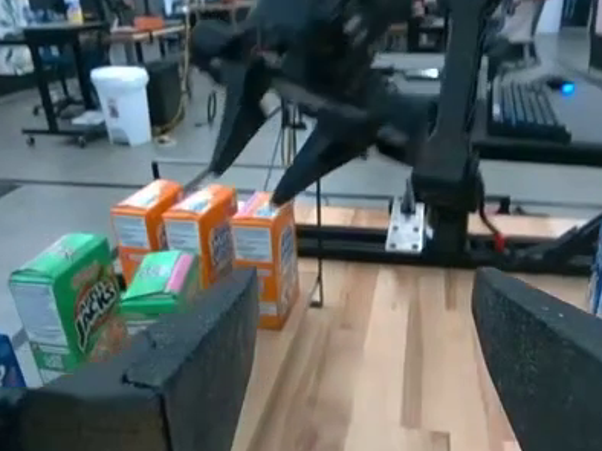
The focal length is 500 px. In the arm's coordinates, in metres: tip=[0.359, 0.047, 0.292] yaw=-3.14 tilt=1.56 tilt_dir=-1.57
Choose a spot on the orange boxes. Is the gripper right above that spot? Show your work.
Orange boxes: at (203, 240)
Going straight down, the gripper lands: below the image
Error right in the image: about -0.130 m
Error up in the image: about 0.339 m
Image right, in the arm's axes = (cos(yaw), sin(yaw)) = (cos(-3.14), sin(-3.14)) = (-1.000, -0.002)
Image up, in the arm's axes = (-sin(yaw), cos(yaw)) = (0.002, -1.000)
Move = error right * image right + error up * image up = -0.130 * (-1.000, -0.002) + 0.339 * (0.002, -1.000) = (0.131, -0.339) m
Target = tip + move = (0.359, 0.047) + (0.131, -0.339) = (0.490, -0.292) m
Length of the move = sqrt(0.131^2 + (-0.339)^2) = 0.363 m
Lined up (within 0.02 m)? 0.363 >= 0.02, so no
